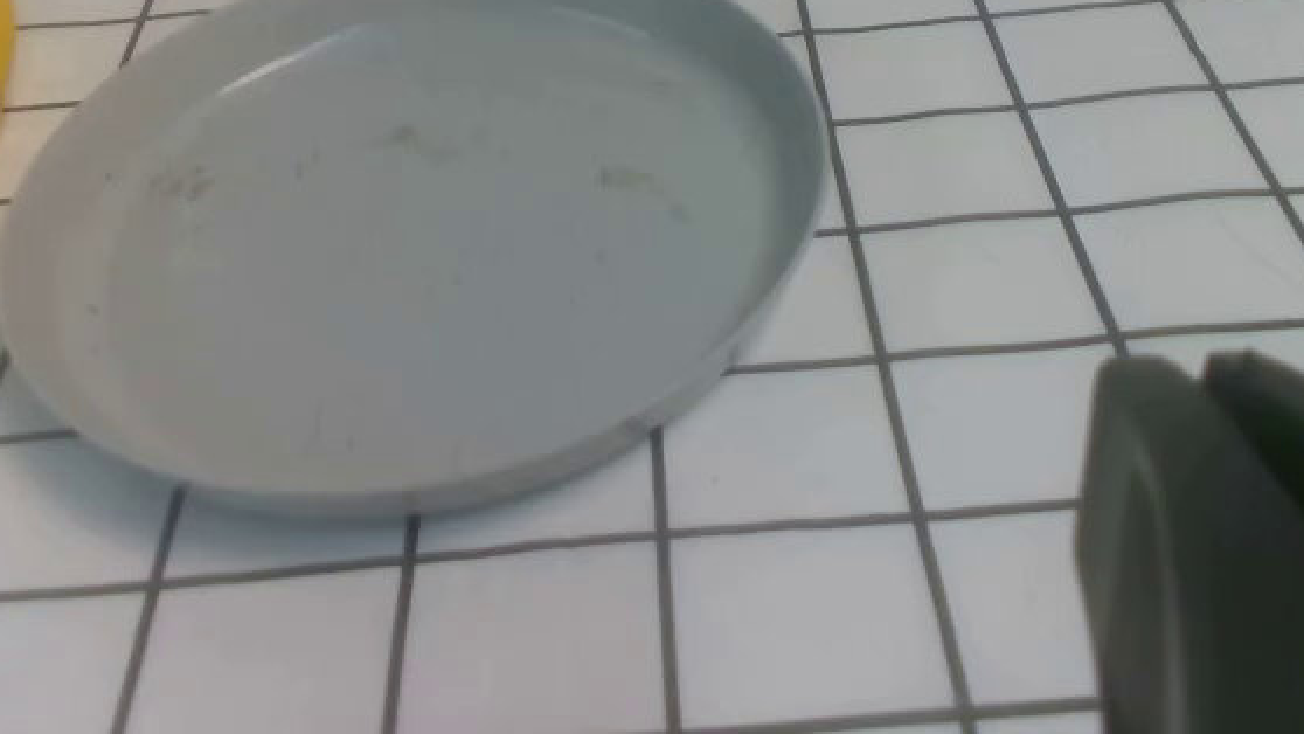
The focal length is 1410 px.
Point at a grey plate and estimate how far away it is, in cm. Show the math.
Pixel: (433, 220)
Opposite edges: (5, 229), (812, 229)
Span in the image = 812 - 5 = 807 px
Physical span ≈ 18.2 cm
Distance from the camera = focal length × physical span / span in the image = 1410 × 18.2 / 807 = 31.8 cm
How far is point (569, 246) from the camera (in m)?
0.325
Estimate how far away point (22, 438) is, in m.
0.302
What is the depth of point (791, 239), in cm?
31.3
